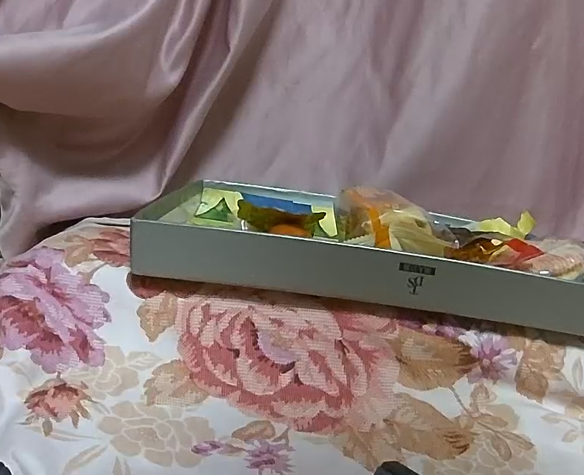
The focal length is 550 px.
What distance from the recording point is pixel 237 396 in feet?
1.108

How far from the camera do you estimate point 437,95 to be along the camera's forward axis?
64.3 cm

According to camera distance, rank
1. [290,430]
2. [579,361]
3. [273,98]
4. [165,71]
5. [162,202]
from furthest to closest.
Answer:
[273,98] > [165,71] > [162,202] > [579,361] > [290,430]

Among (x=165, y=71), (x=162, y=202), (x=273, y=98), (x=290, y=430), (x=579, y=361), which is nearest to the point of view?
(x=290, y=430)

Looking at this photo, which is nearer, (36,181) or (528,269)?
(528,269)

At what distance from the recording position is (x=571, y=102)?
696mm

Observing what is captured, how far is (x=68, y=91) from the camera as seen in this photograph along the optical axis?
436 mm

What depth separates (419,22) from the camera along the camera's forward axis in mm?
633

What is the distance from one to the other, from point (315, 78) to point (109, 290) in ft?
1.359

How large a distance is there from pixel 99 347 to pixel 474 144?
524mm

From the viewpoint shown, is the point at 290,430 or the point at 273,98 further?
the point at 273,98

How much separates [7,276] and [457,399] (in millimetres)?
330

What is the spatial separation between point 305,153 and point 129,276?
35.3 cm

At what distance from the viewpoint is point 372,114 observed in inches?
26.12

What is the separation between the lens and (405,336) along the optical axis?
0.360 metres

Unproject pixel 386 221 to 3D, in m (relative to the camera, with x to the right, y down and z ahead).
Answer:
(0.063, -0.012, 0.367)

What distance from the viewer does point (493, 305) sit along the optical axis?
349mm

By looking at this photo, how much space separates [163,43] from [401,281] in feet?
1.125

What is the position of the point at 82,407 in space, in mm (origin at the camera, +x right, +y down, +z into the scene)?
(-123, 99, 300)

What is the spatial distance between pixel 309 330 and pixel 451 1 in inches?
18.65

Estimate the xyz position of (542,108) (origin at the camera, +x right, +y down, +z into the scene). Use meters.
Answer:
(0.340, -0.182, 0.678)

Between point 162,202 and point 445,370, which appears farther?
point 162,202

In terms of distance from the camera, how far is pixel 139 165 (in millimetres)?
567
